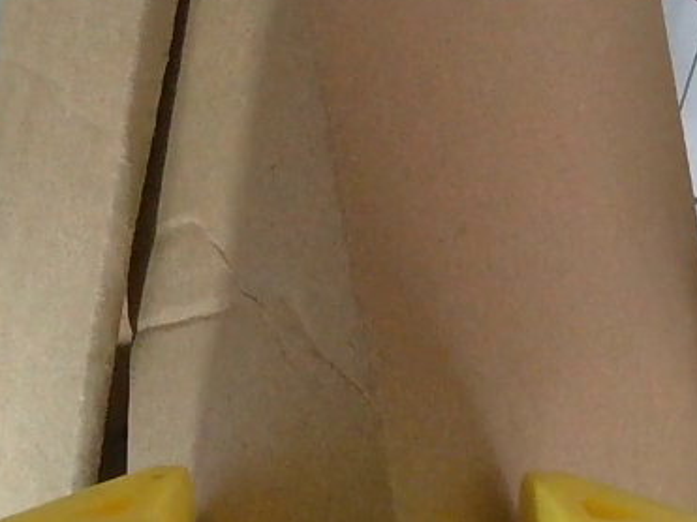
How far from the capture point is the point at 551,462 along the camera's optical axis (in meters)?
0.109

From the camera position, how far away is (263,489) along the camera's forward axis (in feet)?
0.294

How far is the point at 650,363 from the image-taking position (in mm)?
149

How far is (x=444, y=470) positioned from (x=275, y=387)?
0.073 feet

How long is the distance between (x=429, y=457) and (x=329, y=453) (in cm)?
1.2

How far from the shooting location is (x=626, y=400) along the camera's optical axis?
0.442 feet

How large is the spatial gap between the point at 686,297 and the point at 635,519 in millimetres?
107

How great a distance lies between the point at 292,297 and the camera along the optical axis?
0.088 m

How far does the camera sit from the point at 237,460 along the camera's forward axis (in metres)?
0.093

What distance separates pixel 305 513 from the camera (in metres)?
0.086

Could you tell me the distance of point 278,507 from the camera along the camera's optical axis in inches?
3.47

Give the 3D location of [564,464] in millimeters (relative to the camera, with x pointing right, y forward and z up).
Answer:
(32, 112, -30)

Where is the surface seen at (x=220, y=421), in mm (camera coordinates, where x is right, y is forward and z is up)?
(-16, 95, -20)

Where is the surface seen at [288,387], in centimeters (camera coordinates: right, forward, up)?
(-0.7, 8.8, -1.5)

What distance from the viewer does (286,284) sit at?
3.49 inches
